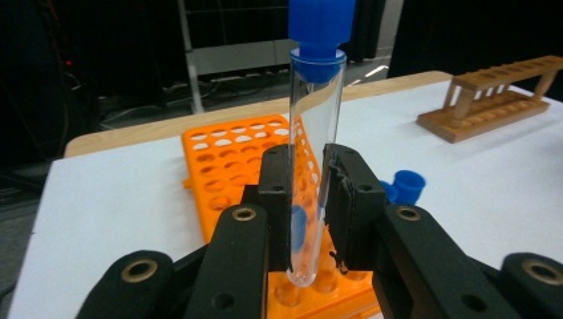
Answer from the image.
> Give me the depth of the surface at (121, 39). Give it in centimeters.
Somewhere near 150.1 cm.
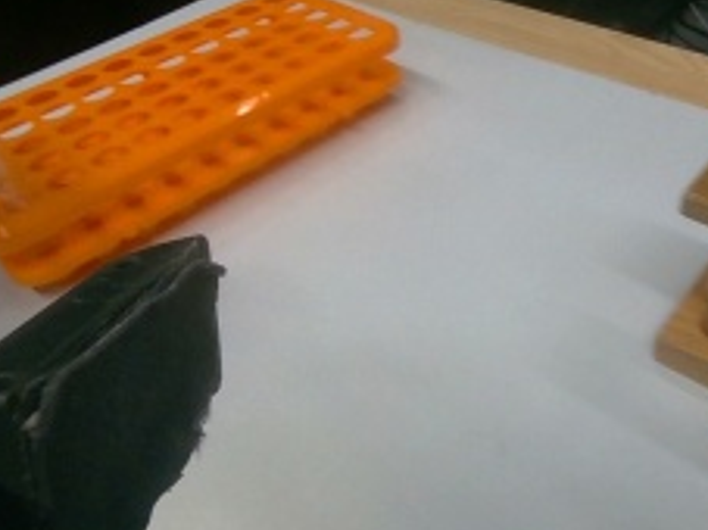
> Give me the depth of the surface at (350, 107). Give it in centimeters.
Somewhere near 40.3 cm.
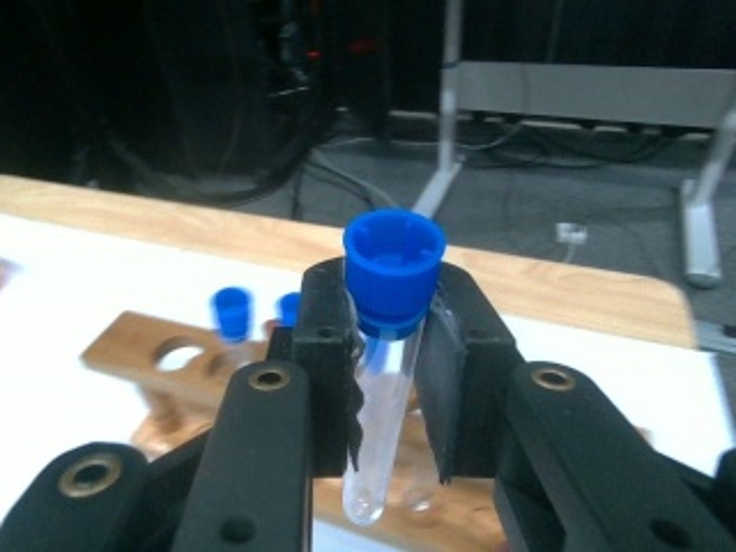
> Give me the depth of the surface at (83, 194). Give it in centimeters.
Somewhere near 57.1 cm.
